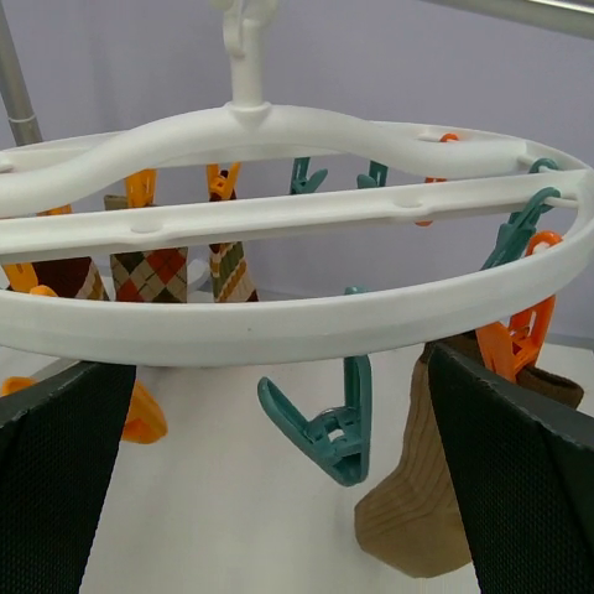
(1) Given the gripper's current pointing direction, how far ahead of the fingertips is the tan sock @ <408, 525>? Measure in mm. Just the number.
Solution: 7
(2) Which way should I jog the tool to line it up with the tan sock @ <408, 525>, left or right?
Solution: right
